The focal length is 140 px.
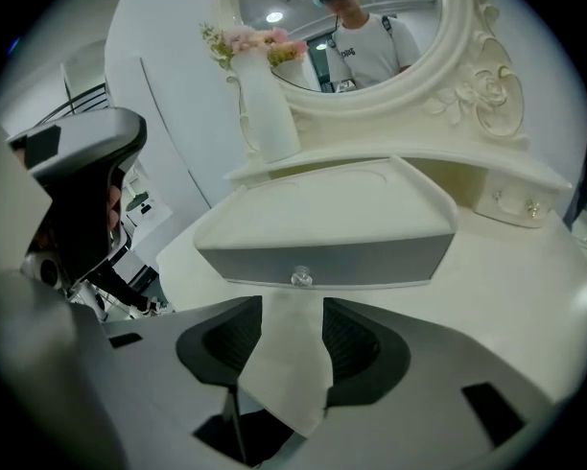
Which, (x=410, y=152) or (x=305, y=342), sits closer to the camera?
(x=305, y=342)

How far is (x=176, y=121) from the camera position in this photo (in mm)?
516

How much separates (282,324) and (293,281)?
0.047 meters

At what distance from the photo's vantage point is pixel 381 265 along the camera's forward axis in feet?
0.333

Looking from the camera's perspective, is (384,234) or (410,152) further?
(410,152)

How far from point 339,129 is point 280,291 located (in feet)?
1.041

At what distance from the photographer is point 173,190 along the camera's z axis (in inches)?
29.72

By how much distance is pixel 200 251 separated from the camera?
0.498ft

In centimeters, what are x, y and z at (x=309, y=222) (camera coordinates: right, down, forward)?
(1.3, -1.1, 11.9)

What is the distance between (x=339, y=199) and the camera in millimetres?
130

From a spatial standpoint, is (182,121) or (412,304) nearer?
(412,304)

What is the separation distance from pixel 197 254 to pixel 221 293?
14.8 cm

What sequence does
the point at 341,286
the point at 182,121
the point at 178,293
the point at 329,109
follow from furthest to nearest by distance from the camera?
1. the point at 182,121
2. the point at 329,109
3. the point at 178,293
4. the point at 341,286

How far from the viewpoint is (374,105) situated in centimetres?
18.5

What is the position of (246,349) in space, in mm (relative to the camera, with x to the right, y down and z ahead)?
(-29, 72, 75)

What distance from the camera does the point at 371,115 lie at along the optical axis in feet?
0.662

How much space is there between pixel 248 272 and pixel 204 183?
90.4 centimetres

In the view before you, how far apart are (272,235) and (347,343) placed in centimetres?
9.3

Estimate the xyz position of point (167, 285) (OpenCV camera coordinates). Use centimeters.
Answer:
(-25.1, 10.3, 22.7)

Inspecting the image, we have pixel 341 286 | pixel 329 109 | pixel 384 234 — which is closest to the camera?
pixel 384 234

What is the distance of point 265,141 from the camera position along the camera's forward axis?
0.263 meters

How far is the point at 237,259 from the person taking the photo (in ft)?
0.465

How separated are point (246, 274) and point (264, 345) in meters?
0.077
